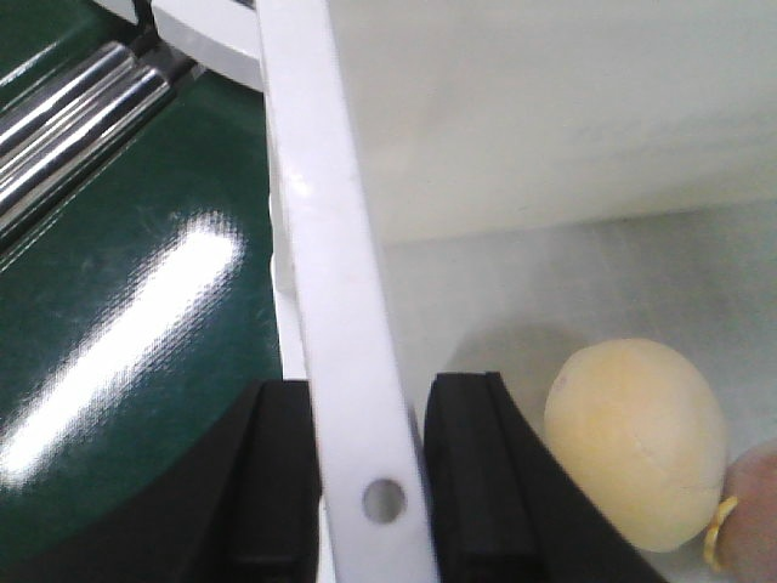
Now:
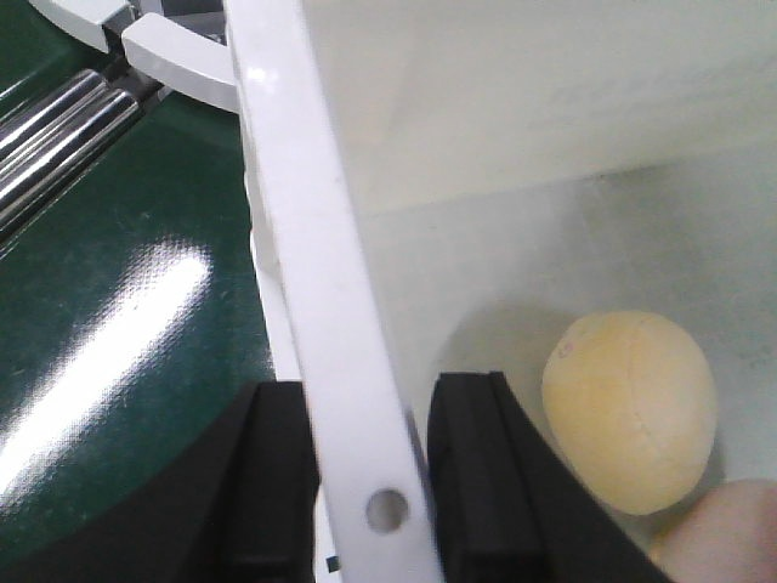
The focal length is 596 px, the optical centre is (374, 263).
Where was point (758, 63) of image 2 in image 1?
out of view
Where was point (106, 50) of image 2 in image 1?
[134, 20]
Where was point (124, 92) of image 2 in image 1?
[153, 70]
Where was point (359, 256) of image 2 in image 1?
moved
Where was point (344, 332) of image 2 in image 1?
moved
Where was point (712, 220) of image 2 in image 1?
out of view
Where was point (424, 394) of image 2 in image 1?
hidden
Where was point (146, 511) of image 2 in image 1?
on the gripper
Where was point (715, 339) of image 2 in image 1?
out of view
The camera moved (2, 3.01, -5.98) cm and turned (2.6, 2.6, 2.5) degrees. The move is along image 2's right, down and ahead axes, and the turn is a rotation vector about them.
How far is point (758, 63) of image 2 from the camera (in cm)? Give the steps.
Same point in image 1: out of view, so can't triangulate
Estimated depth ≈ 26.6 cm
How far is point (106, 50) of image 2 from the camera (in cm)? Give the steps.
Same point in image 1: (134, 20)
Lens distortion: small
With the camera's turn undone = (134, 20) rotated by (-2.6, -2.6, -2.5) degrees = (96, 58)
Parallax in x = 96 - 106 = -10 px
Pixels from centre = 96 - 374 = -278 px
Depth = (focal length · move right - pixels from centre · move ahead) / parallax = (596 · 2 - (-278) · (-5.98)) / (-10) = (1192 - 1662.44) / (-10) = -470.44 / (-10) = 47.0 cm
